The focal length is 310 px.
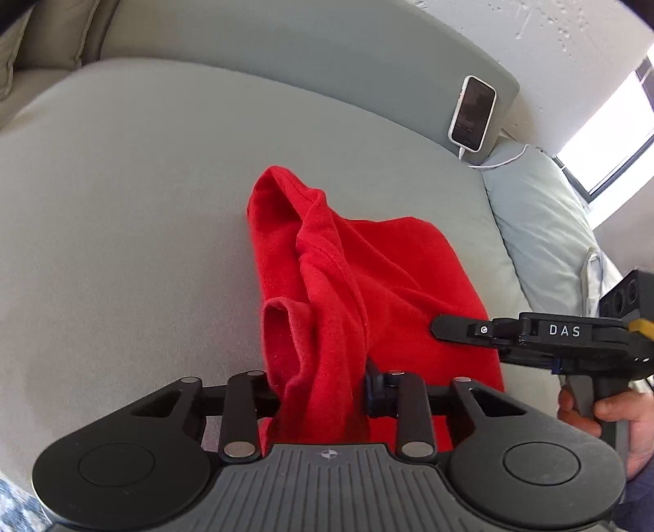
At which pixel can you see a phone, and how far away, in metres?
(472, 113), 0.492 metres

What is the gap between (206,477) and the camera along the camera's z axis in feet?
0.159

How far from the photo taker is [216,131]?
29.1 centimetres

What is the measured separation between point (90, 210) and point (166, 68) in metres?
0.334

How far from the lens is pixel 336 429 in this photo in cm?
10.0

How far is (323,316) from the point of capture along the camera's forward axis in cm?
12.0

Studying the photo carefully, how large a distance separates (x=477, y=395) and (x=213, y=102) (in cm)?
41.1

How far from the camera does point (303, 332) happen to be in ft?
0.372

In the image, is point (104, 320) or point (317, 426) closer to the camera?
point (317, 426)

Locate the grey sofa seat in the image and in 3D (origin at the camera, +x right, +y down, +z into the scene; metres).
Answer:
(123, 205), at (-0.167, -0.066, 0.197)

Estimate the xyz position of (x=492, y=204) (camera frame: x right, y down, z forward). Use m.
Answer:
(0.309, -0.158, 0.507)

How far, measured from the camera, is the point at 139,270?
0.175 meters

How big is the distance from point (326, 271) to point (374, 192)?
0.230 metres

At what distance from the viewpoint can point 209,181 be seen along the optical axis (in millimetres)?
250

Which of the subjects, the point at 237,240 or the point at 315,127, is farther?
the point at 315,127

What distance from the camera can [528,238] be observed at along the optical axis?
1.428 ft

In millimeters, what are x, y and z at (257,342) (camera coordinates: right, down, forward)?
(-45, 35, 182)

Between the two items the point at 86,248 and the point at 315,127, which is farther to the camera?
the point at 315,127

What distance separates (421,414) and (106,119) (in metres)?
0.398

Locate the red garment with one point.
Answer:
(360,287)
